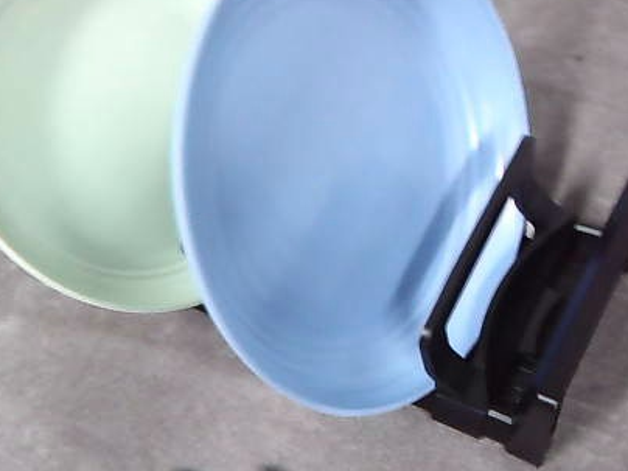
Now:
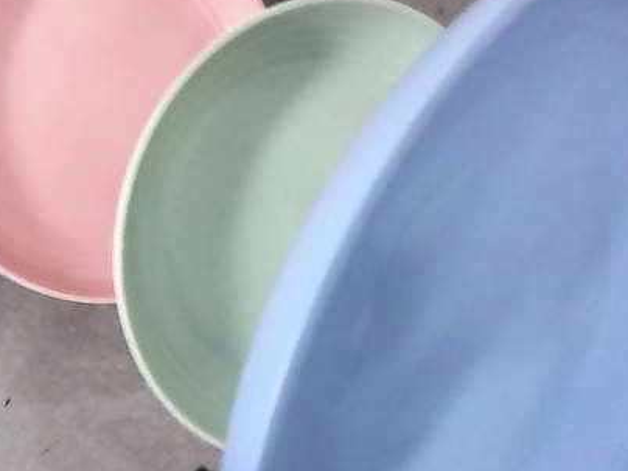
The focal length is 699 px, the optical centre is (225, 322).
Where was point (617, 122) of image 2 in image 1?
out of view
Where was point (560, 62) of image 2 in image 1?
out of view
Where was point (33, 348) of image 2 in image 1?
out of view
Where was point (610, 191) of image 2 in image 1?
out of view
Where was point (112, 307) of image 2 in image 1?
out of view
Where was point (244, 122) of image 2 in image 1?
[51, 10]
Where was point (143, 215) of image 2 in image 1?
out of view
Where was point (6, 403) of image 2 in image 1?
out of view
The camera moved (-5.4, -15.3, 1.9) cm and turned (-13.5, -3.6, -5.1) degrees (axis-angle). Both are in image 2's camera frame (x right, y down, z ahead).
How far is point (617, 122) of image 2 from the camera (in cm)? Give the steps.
Same point in image 1: out of view, so can't triangulate
Depth: about 16.3 cm
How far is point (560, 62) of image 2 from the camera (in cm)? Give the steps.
Same point in image 1: out of view, so can't triangulate
Depth: about 14.0 cm
